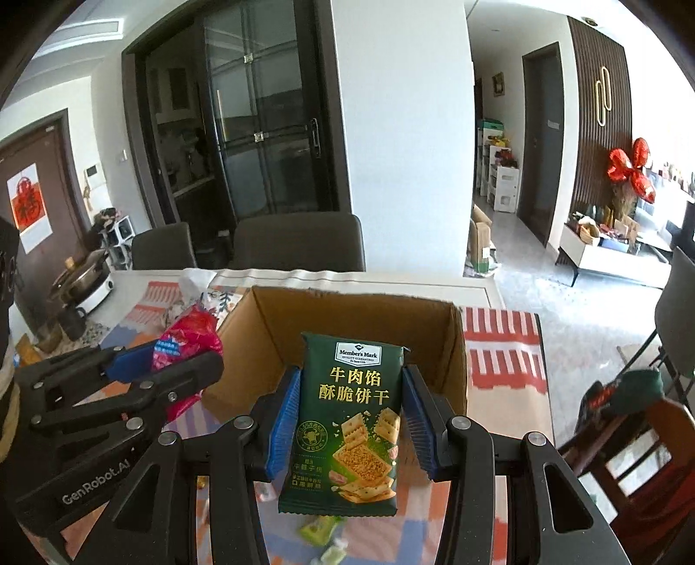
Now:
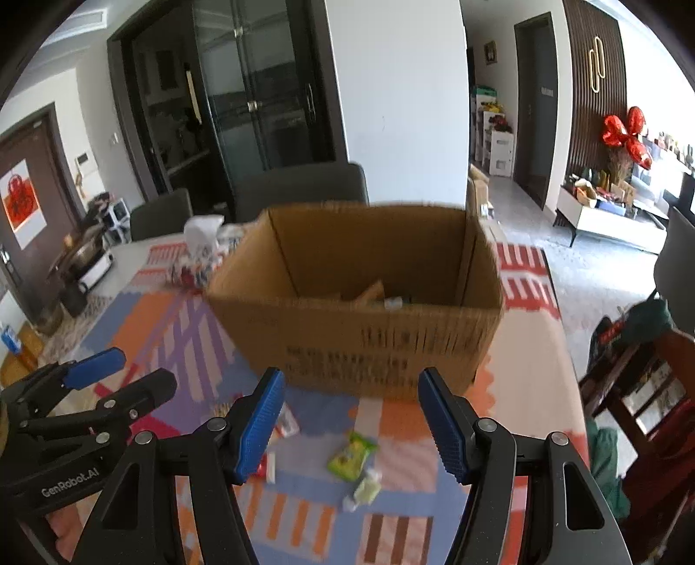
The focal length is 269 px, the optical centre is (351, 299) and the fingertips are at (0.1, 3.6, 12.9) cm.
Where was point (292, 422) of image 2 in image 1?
[271, 490]
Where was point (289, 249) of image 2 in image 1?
[274, 323]
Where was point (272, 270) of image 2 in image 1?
[256, 344]
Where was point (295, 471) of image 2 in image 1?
[270, 531]
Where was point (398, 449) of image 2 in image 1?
[364, 523]
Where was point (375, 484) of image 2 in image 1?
[341, 551]
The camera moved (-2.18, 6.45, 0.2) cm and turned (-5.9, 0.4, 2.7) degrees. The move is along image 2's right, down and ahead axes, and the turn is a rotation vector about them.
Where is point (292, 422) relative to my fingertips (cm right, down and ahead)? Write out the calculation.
Match in image 1: (271, 490)
Lens distortion: too large to triangulate
Estimated depth ≈ 25.0 cm
Right of the camera ≈ -6.0 cm
Down from the camera ≈ 12.6 cm
From the fingertips = (right, down, depth) − fingertips = (-6.0, 12.6, 25.0) − (0.1, 3.6, 12.9) = (-6.1, 9.0, 12.1) cm
Between the fingers? no
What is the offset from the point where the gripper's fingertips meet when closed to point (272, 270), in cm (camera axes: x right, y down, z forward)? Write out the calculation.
Match in image 1: (256, 344)
Lens distortion: too large to triangulate
Estimated depth ≈ 31.0 cm
Right of the camera ≈ -9.5 cm
Down from the camera ≈ -3.5 cm
From the fingertips = (right, down, depth) − fingertips = (-9.5, -3.5, 31.0) − (0.1, 3.6, 12.9) = (-9.6, -7.1, 18.1) cm
Between the fingers? no
